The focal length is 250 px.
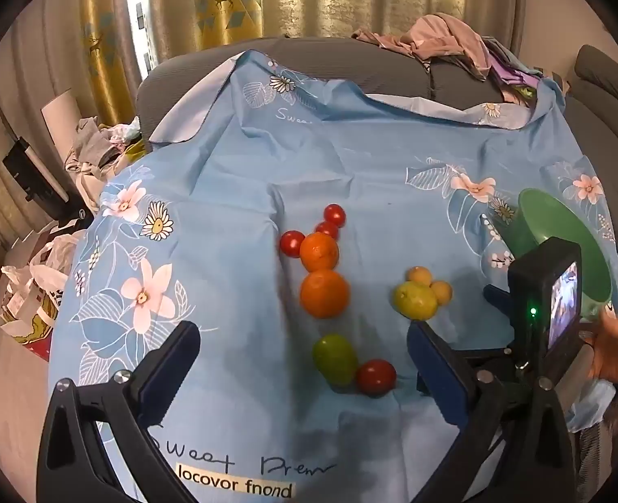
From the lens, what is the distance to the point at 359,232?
0.298m

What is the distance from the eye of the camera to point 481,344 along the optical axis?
0.638 feet

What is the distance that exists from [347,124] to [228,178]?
1.049 ft

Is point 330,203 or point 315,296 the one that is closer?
point 315,296

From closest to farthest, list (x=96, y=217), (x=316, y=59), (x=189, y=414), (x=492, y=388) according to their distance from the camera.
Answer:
(x=492, y=388) → (x=189, y=414) → (x=96, y=217) → (x=316, y=59)

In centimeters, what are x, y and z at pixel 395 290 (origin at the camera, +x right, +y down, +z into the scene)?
(8.1, 3.7, 22.4)

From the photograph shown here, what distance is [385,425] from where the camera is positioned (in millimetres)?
139

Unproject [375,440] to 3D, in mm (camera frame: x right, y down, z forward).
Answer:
(47, 134, 135)

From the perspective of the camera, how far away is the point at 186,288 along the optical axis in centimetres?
24.2

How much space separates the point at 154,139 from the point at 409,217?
0.570 meters

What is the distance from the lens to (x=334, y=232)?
0.274m

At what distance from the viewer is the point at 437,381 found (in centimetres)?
7.6

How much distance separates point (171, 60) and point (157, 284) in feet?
2.012

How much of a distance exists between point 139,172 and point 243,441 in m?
0.473

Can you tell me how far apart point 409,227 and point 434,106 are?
16.83 inches

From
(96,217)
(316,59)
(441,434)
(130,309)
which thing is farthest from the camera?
(316,59)

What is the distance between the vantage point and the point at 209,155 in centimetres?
40.5

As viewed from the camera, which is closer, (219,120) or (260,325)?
(260,325)

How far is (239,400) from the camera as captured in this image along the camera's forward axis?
0.174m

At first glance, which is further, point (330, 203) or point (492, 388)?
point (330, 203)

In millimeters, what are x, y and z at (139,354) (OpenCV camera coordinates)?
(-170, 103, 191)

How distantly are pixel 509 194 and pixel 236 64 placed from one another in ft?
2.040

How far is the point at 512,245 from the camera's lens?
0.768 feet
